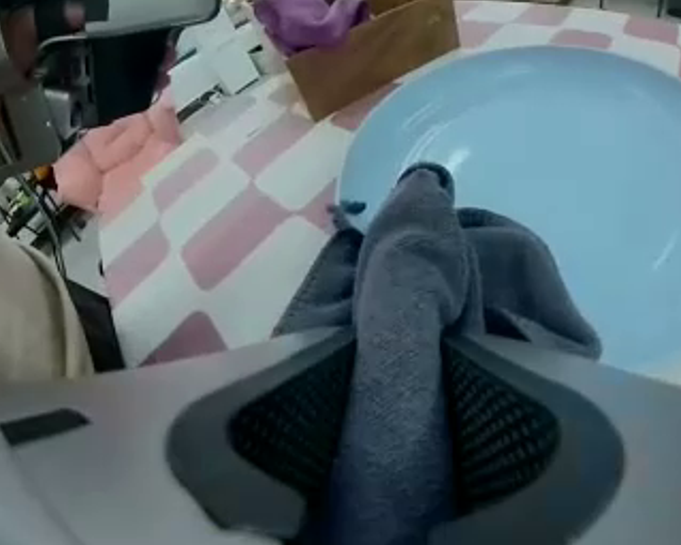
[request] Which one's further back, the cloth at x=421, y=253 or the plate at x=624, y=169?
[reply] the plate
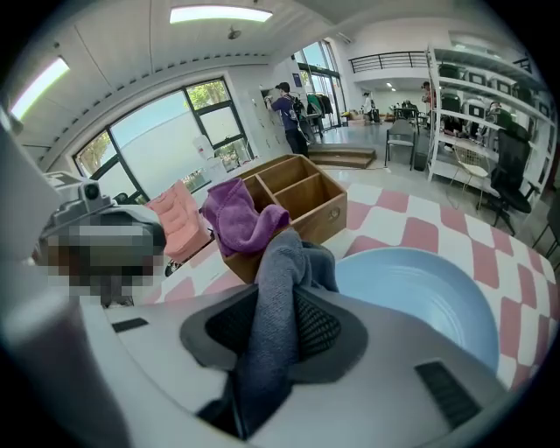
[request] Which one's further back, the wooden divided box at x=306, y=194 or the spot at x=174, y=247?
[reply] the spot at x=174, y=247
